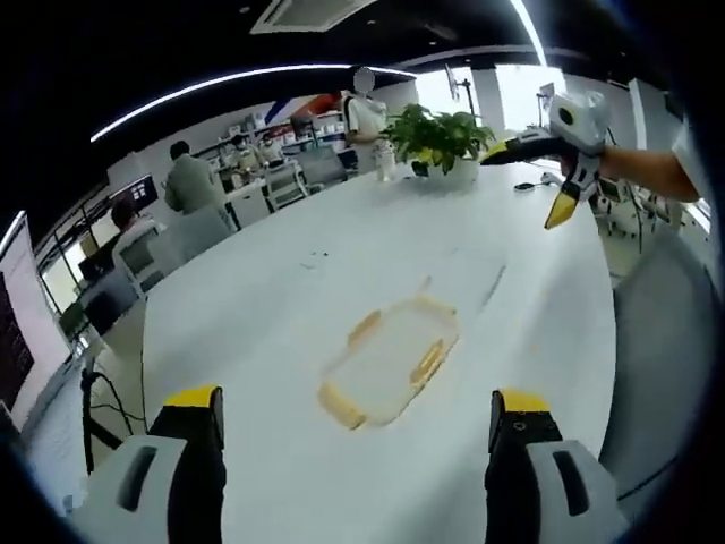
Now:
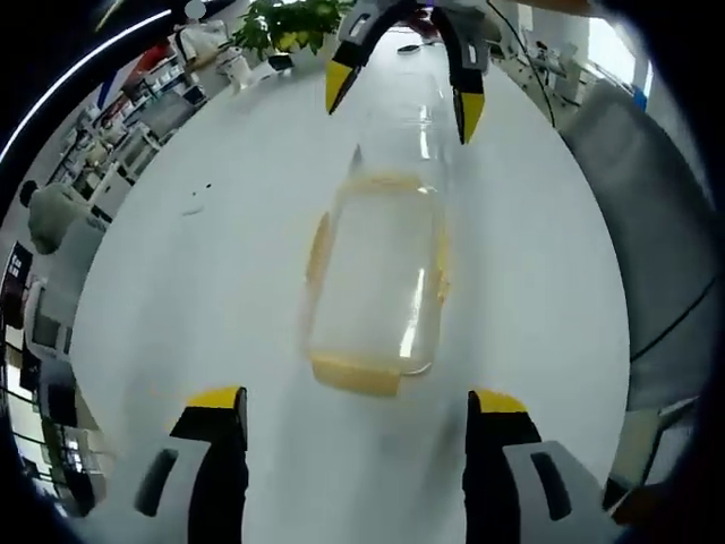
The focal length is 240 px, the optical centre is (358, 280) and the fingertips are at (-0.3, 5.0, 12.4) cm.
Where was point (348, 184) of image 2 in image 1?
[410, 298]
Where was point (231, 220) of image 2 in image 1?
[328, 286]
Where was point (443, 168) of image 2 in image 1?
[481, 308]
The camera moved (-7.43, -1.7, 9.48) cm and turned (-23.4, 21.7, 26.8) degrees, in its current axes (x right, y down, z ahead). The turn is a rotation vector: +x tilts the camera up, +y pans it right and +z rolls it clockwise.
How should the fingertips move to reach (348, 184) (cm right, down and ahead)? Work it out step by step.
In image 1: (410, 298)
Lens distortion: small
Without the rotation = (410, 298) rotated by (23.4, -21.7, -26.8) degrees = (299, 194)
Parallax in x = 299 - 348 = -49 px
Pixels from centre = 299 - 358 = -59 px
Depth = (focal length × move right - pixels from centre × move ahead) / parallax = (240 × (-7.43) - (-59) × 9.48) / (-49) = (-1783.2 - (-559.32)) / (-49) = -1223.88 / (-49) = 25.0 cm
Right of the camera ≈ -1.1 cm
Down from the camera ≈ -10.6 cm
From the fingertips = (right, down, depth) - fingertips = (-1.1, -10.6, 25.0) - (-0.3, 5.0, 12.4) = (-0.8, -15.6, 12.6) cm
If I closed now, would that point be between the fingertips? no
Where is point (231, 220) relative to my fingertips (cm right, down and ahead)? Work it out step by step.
In image 1: (328, 286)
Lens distortion: too large to triangulate
Estimated depth ≈ 27.3 cm
Right of the camera ≈ -16.5 cm
Down from the camera ≈ -7.8 cm
From the fingertips = (right, down, depth) - fingertips = (-16.5, -7.8, 27.3) - (-0.3, 5.0, 12.4) = (-16.2, -12.8, 14.9) cm
If I closed now, would that point be between the fingertips? no
